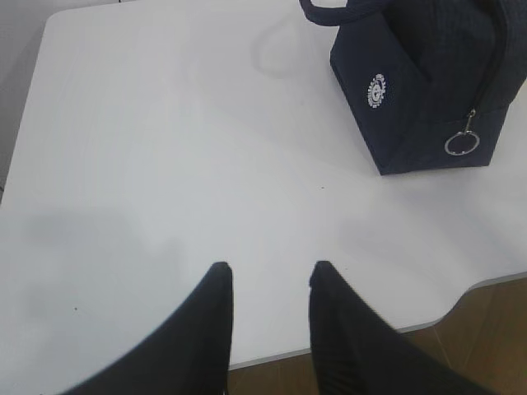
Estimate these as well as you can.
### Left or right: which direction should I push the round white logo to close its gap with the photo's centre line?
left

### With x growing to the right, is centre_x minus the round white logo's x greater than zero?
no

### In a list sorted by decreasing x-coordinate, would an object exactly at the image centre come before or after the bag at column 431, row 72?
after

